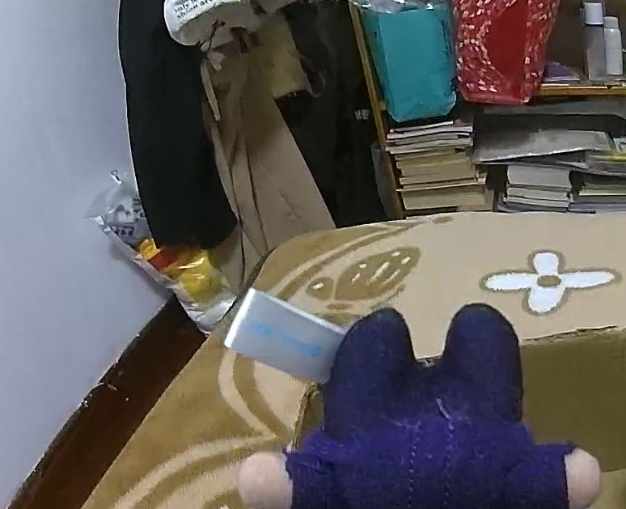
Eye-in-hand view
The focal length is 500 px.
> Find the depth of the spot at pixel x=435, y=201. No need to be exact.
~45 inches
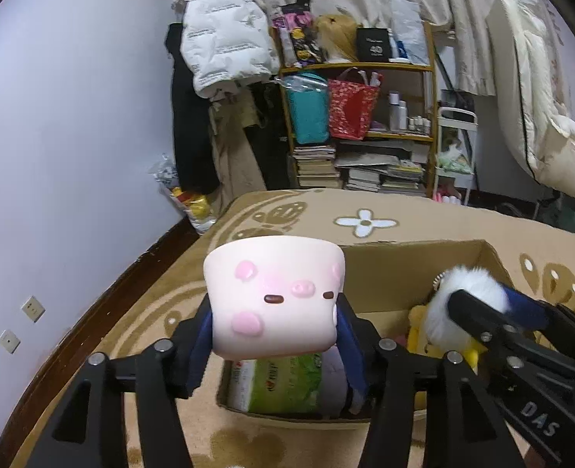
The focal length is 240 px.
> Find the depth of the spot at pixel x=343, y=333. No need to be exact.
~4 inches
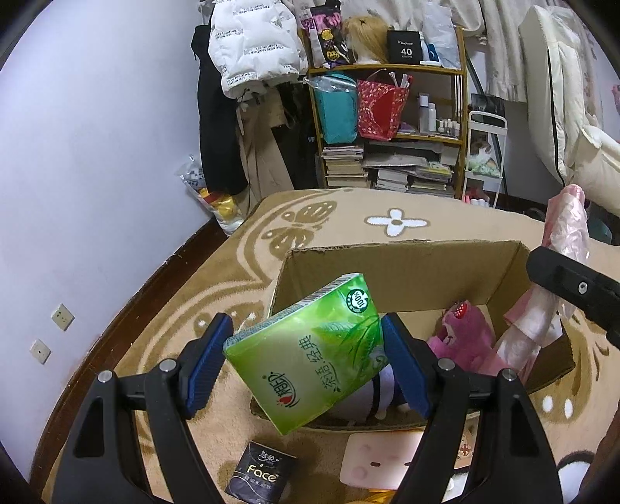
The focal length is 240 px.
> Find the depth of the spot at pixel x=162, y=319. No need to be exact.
~13 inches
